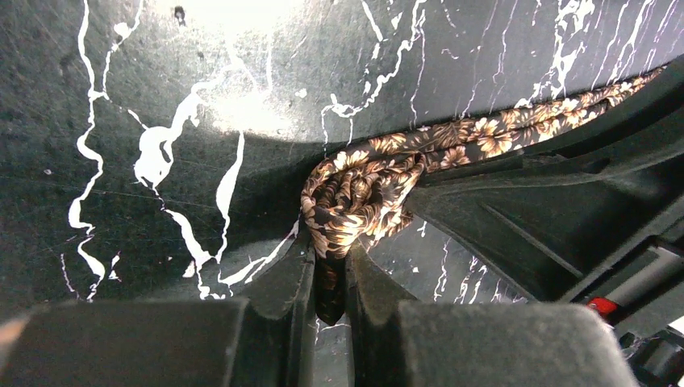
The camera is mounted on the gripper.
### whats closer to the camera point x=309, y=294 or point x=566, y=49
Point x=309, y=294

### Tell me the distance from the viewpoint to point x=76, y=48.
3.6 inches

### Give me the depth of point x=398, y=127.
6.8 inches

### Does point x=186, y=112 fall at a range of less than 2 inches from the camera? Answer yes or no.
No

